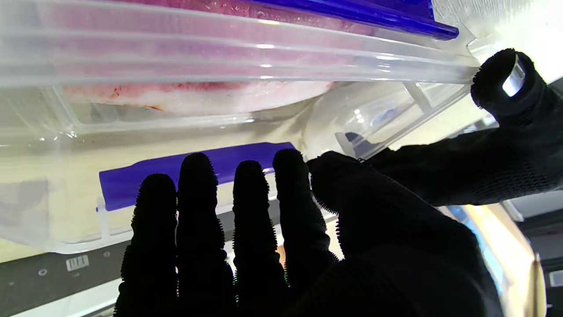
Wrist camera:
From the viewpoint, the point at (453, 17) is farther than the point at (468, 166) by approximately 0.029 metres.
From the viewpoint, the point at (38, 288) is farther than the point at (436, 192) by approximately 0.155 metres.
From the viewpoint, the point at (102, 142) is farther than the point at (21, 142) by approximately 0.027 metres.
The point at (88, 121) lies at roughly 0.140 metres from the camera.
